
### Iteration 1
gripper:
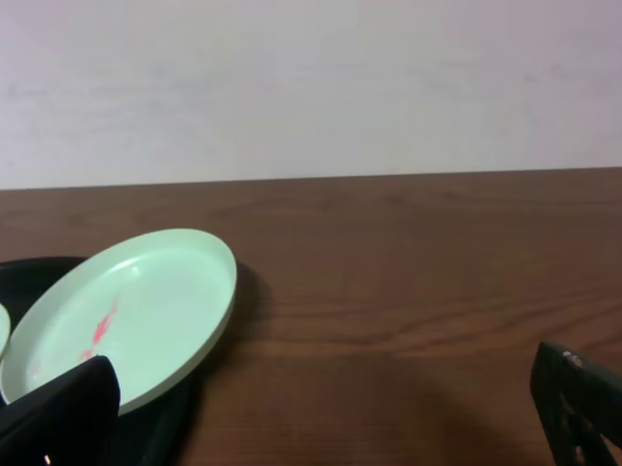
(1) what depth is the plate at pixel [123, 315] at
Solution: 14 inches.
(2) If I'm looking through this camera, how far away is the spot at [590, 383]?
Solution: 3 inches.
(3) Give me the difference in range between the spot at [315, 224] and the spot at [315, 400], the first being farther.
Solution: 8 inches.

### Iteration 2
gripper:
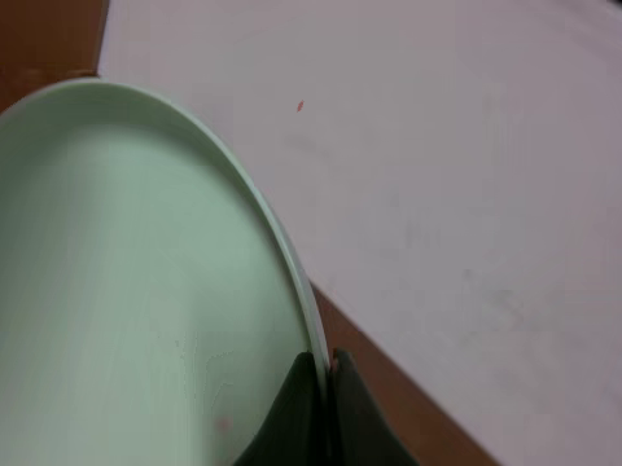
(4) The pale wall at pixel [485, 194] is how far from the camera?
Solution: 14 inches.
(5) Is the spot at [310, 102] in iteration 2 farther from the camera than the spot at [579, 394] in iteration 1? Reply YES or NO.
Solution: YES.

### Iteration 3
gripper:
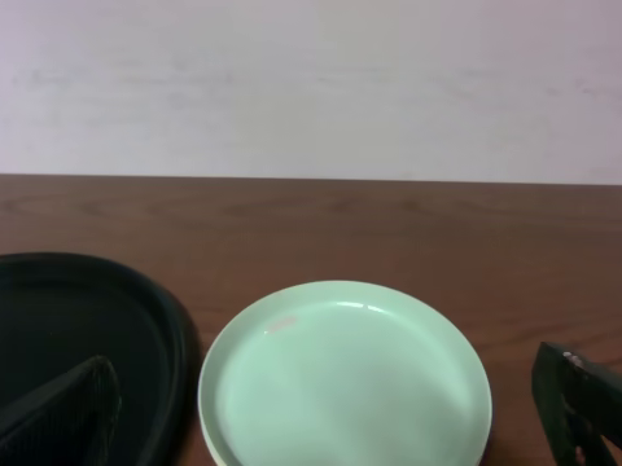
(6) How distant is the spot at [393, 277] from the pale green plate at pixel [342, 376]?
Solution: 6 inches.
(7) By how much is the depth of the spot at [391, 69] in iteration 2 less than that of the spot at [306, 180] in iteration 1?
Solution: 9 inches.
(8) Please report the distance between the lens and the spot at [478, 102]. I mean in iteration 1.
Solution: 22 inches.
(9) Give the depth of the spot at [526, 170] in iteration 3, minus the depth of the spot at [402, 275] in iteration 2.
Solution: 6 inches.
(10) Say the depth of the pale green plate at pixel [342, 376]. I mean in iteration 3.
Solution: 12 inches.
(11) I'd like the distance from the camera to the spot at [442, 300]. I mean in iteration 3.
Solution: 15 inches.
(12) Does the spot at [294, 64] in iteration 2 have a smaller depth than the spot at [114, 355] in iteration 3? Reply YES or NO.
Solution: NO.
